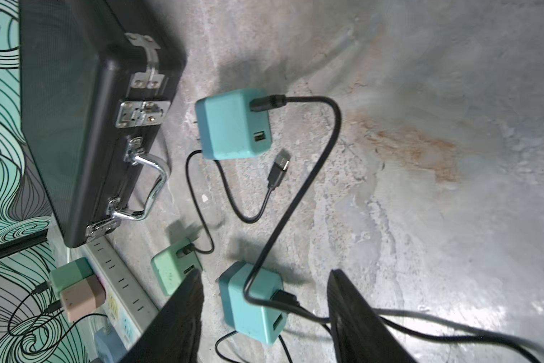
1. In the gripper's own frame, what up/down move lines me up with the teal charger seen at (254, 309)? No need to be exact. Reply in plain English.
In the gripper's frame, the vertical correction needed to align with the teal charger seen at (254, 309) is 0.09 m down.
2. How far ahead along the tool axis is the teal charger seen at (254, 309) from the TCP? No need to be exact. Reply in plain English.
Projected onto the approach axis, the distance from the fingertips to the teal charger seen at (254, 309) comes to 0.04 m.
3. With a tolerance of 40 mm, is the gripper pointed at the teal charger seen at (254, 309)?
no
